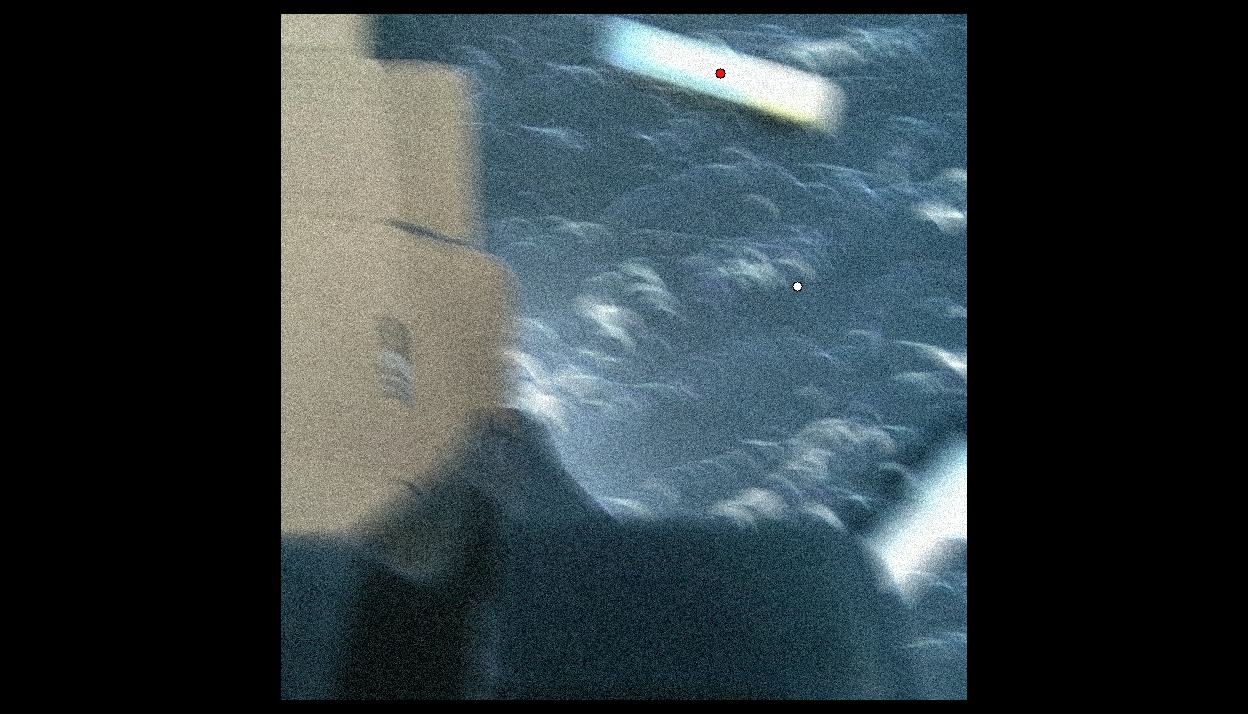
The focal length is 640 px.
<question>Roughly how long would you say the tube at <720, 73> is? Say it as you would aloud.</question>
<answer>twelve centimetres</answer>
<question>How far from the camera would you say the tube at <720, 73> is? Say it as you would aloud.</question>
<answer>thirty-two centimetres</answer>
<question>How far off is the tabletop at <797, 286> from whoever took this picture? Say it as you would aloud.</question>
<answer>thirty-three centimetres</answer>
